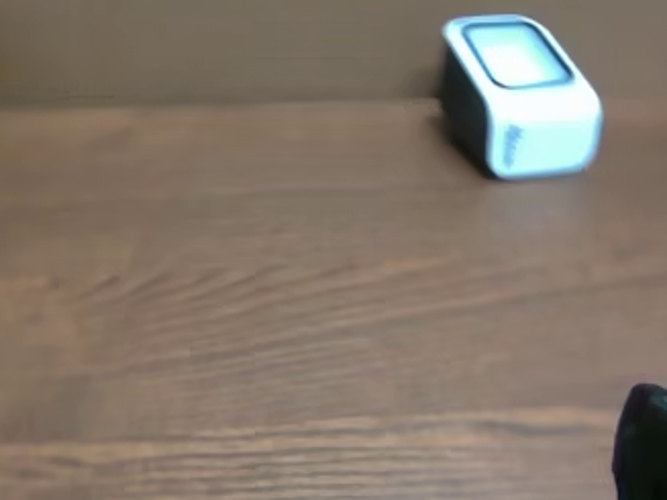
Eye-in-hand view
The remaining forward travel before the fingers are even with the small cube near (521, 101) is 38.6 cm.
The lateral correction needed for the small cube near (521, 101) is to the right.
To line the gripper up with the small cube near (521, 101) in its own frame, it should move 19.0 cm to the right and 8.2 cm down.
